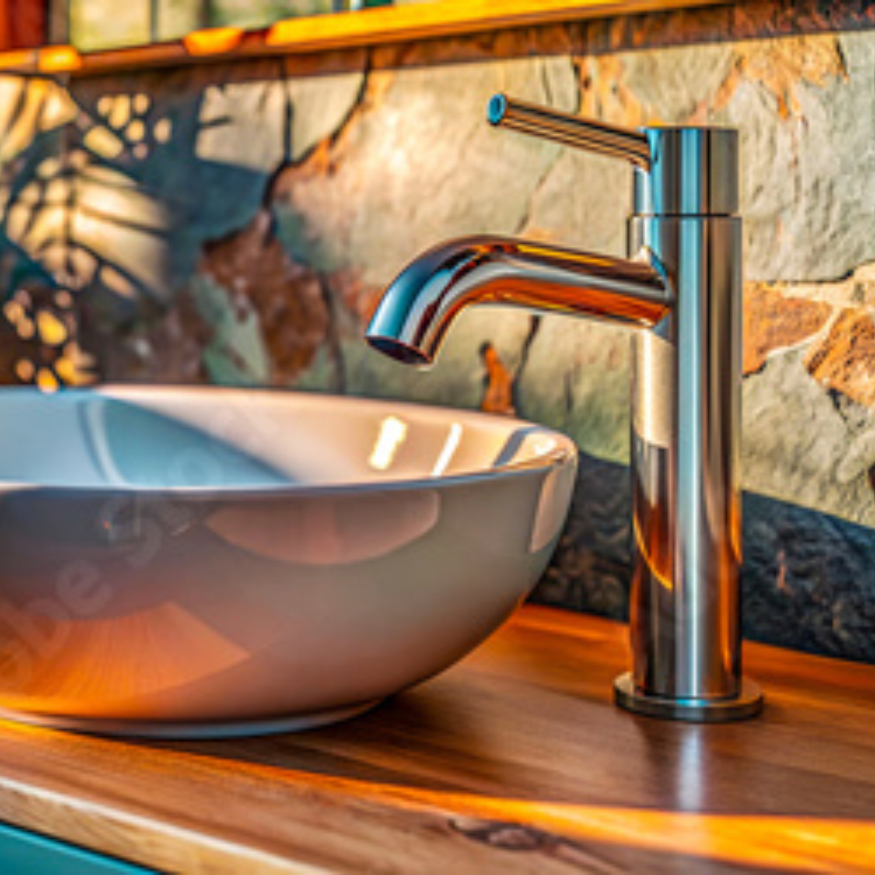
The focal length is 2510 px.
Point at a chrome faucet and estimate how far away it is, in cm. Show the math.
Location: (666, 383)
Edges: (568, 117), (722, 719)
Apparent span = sqrt((722 - 568)**2 + (719 - 117)**2) = 621 px
Physical span ~ 31.0 cm
Distance from the camera = focal length * physical span / apparent span = 2510 * 31.0 / 621 = 125.3 cm
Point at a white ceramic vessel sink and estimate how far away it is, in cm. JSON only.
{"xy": [155, 544], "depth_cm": 114.0}
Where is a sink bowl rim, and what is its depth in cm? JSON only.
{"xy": [180, 495], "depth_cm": 113.7}
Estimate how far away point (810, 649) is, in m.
1.40
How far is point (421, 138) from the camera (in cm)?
155.0
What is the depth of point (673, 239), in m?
1.25
